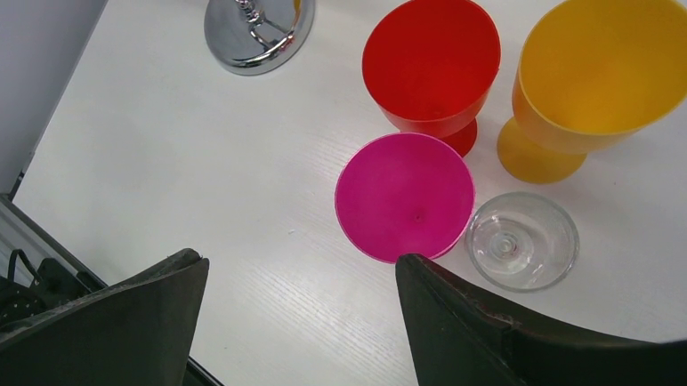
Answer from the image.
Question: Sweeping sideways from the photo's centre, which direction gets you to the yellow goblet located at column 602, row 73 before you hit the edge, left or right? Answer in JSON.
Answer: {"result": "right"}

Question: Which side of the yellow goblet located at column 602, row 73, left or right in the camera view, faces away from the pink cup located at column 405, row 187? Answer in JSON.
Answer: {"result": "right"}

